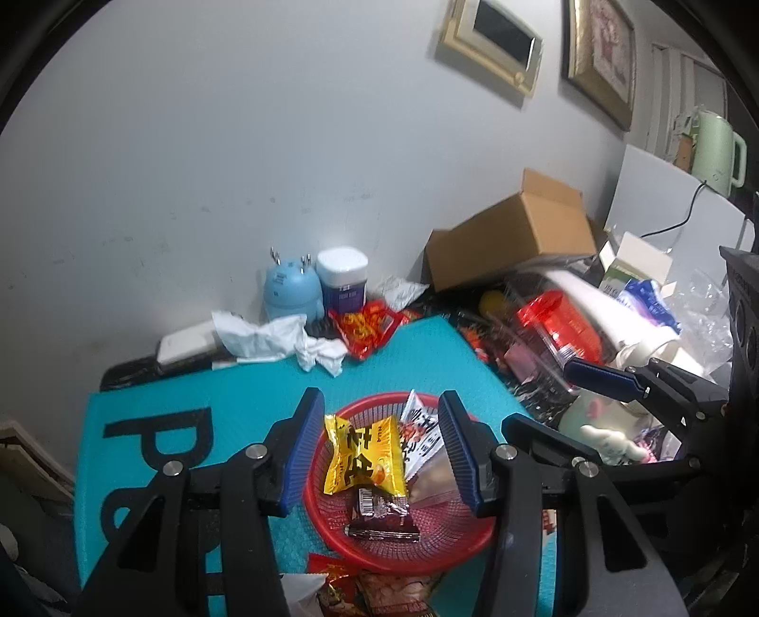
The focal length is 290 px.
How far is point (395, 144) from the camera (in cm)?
37.7
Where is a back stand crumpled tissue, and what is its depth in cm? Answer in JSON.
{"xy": [280, 339], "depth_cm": 36.2}
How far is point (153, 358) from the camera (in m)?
0.355
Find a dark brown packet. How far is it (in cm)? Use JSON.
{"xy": [382, 520], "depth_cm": 21.0}
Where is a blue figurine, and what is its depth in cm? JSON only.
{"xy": [291, 291], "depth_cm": 36.7}
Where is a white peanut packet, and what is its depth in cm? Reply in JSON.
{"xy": [421, 434], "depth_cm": 25.3}
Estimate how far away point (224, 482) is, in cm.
6.1
